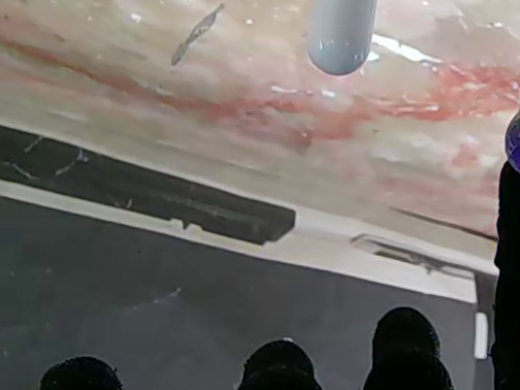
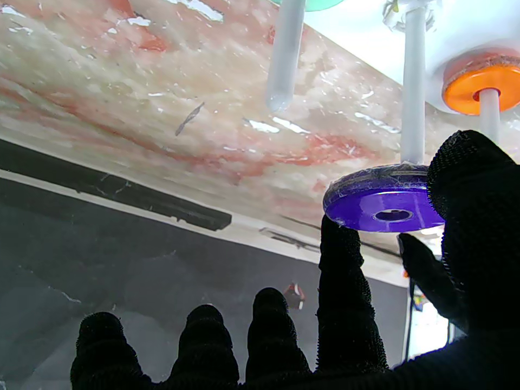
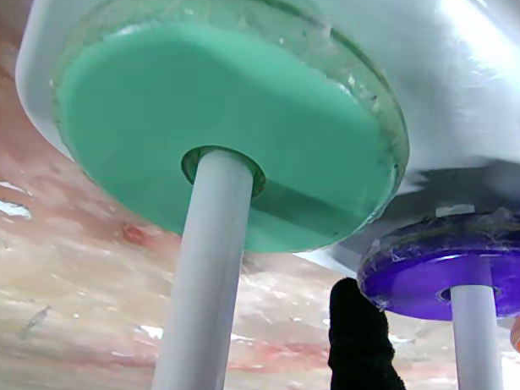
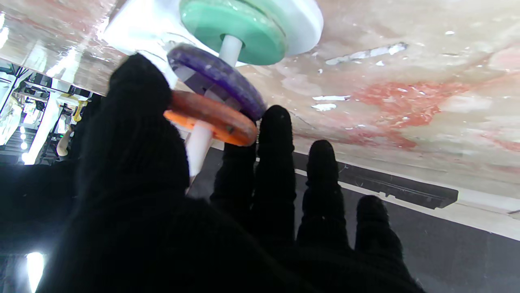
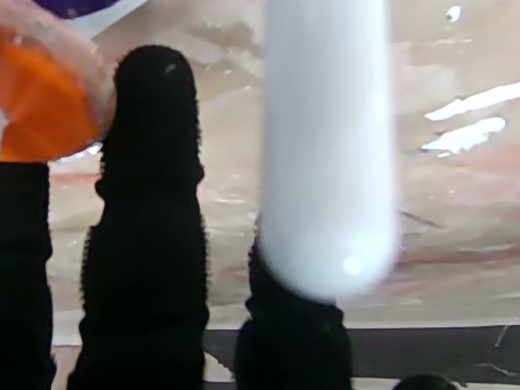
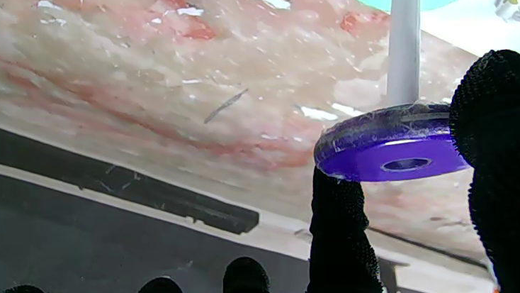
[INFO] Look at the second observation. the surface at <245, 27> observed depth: 201 mm
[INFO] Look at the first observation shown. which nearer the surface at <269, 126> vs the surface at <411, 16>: The surface at <411, 16>
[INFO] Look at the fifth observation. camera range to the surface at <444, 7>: 187 mm
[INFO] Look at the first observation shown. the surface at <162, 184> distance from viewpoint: 589 mm
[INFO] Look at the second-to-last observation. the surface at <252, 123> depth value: 247 mm
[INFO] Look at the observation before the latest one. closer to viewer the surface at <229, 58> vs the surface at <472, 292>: The surface at <229, 58>
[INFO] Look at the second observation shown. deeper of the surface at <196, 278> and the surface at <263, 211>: The surface at <263, 211>
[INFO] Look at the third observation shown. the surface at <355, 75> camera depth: 80 mm
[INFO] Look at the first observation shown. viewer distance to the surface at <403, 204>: 662 mm
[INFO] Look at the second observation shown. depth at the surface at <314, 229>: 777 mm
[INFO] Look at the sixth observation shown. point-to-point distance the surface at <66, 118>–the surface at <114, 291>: 229 mm
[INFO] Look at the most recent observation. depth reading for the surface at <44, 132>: 515 mm
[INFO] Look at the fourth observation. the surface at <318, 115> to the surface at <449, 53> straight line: 170 mm
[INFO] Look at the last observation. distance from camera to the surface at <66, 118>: 471 mm
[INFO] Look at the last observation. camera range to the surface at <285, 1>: 213 mm
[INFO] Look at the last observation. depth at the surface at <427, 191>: 525 mm
